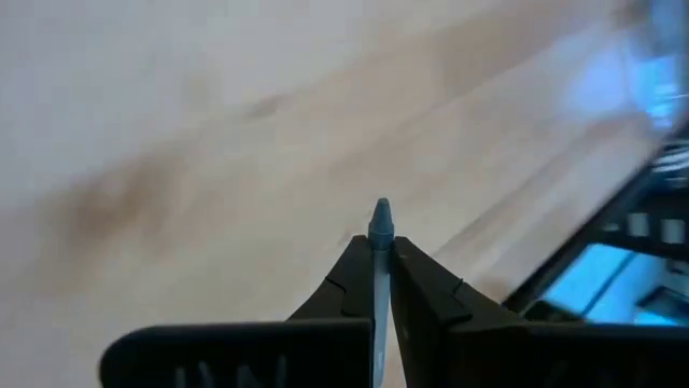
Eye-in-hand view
What's the range from the camera to the thin blue-grey pencil located at 379,220? (Unit: m)

The camera is 0.105 m from the thin blue-grey pencil located at 379,220.

What's the range from the camera to the spot at pixel 381,223? (Unit: m)

The camera is 0.103 m from the spot at pixel 381,223.

What's the range from the camera to the spot at pixel 44,218? (Unit: m)

The camera is 0.139 m from the spot at pixel 44,218.

What's the range from the camera to the spot at pixel 255,332? (Unit: m)

The camera is 0.035 m from the spot at pixel 255,332.

What's the range from the camera to the spot at pixel 435,19? (Unit: m)

The camera is 0.228 m from the spot at pixel 435,19.

What's the range from the camera to the spot at pixel 1,253? (Unit: m)

The camera is 0.134 m from the spot at pixel 1,253.

depth of the spot at pixel 44,190
(Unit: m)

That's 0.138 m.

What's the distance from my viewpoint to the spot at pixel 434,126? (Unit: m)

The depth is 0.241 m.

